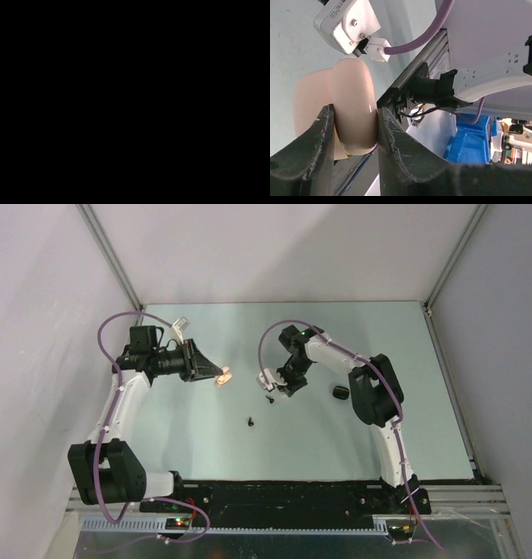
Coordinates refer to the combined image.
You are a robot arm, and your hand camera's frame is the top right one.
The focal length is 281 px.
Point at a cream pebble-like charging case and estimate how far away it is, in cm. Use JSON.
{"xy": [356, 98], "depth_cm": 14.1}
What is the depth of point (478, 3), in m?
0.83
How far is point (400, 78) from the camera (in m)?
0.67
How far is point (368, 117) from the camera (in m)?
0.14
